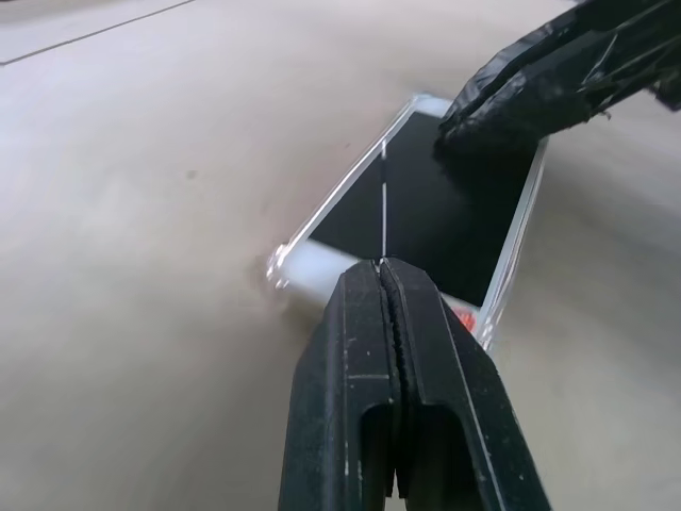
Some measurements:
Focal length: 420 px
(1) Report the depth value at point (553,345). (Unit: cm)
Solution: 11.3 centimetres
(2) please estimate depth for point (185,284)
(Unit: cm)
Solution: 10.9 centimetres
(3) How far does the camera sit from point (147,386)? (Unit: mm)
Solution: 90 millimetres
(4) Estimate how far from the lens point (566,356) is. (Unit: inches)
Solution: 4.4 inches
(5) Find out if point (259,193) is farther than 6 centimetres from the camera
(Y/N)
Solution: Y
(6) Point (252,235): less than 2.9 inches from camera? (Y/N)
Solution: N
